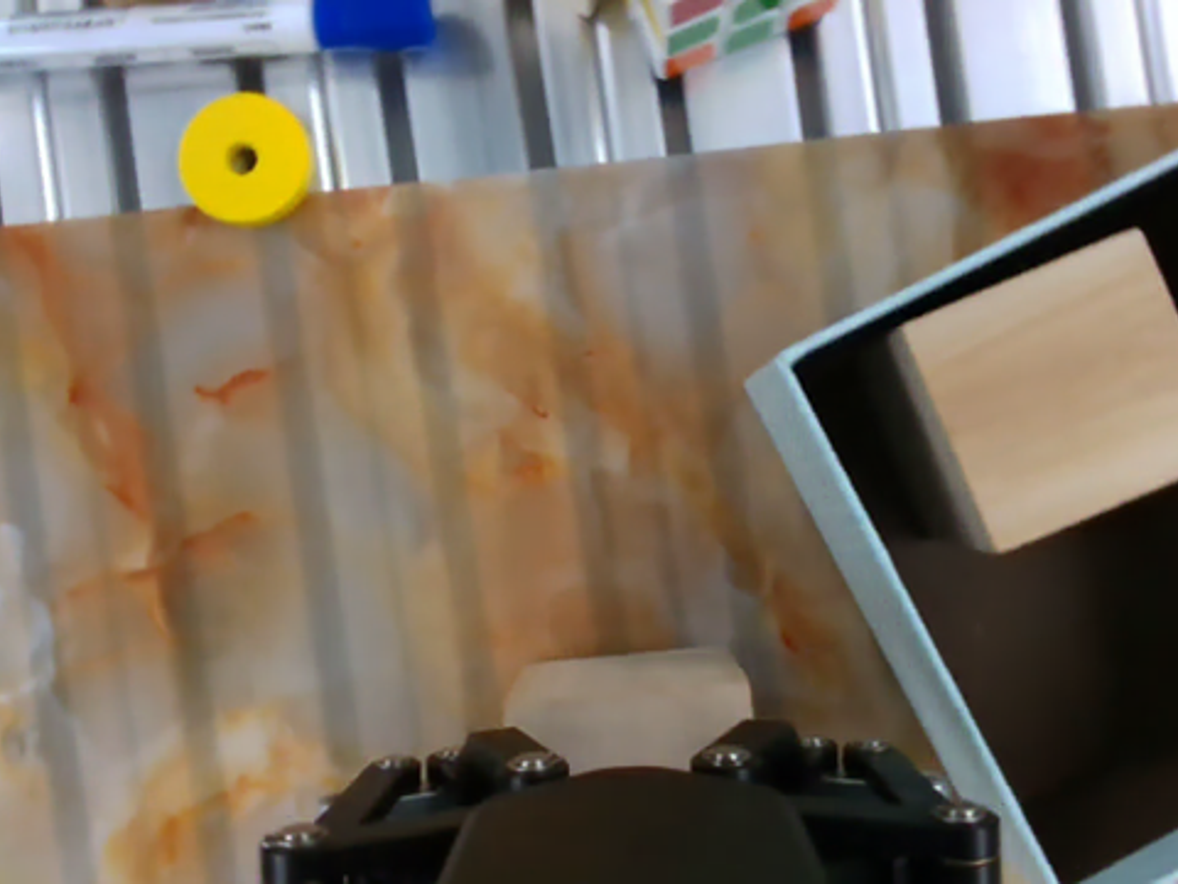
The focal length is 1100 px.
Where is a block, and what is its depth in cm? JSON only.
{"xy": [1051, 369], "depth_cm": 25.7}
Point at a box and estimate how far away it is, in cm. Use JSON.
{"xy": [1154, 664], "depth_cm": 30.8}
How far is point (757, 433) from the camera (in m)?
0.32
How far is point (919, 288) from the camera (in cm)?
25.1
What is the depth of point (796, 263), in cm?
31.8
